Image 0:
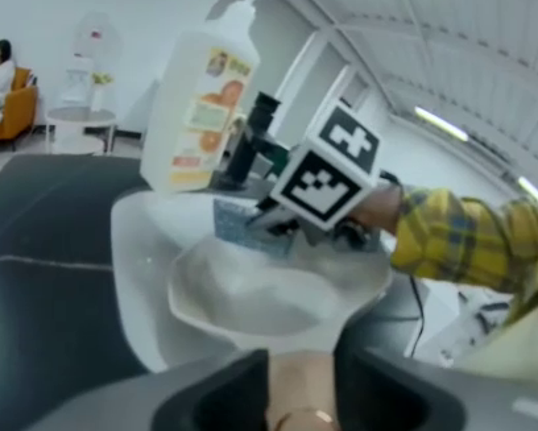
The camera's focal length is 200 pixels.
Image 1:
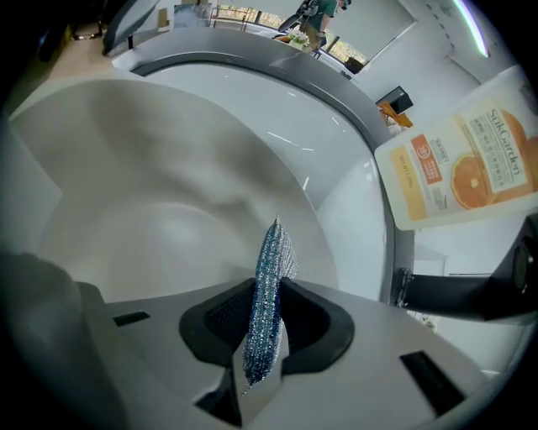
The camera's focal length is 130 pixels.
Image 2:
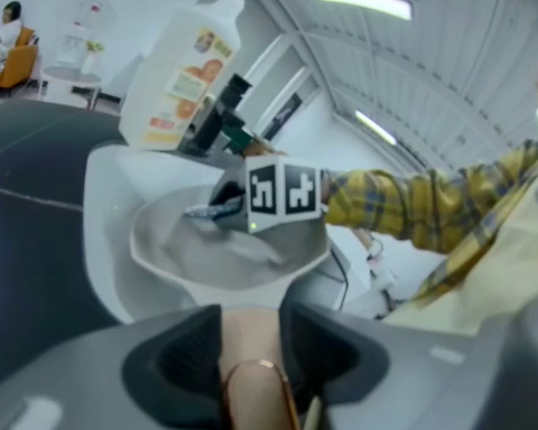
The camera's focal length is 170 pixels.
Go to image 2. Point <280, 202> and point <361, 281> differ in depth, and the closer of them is point <280, 202>.
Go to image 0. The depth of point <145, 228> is twenty-eight centimetres.
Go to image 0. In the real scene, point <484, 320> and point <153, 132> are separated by four hundred sixty-eight centimetres, point to point.
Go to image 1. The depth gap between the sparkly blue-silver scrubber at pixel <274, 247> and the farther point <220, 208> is four centimetres.
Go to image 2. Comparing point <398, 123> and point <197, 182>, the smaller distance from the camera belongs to point <197, 182>.
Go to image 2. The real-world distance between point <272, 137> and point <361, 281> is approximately four hundred two centimetres.
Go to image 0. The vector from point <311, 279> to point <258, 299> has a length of ten centimetres.
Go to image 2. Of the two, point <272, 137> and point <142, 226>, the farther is point <272, 137>.
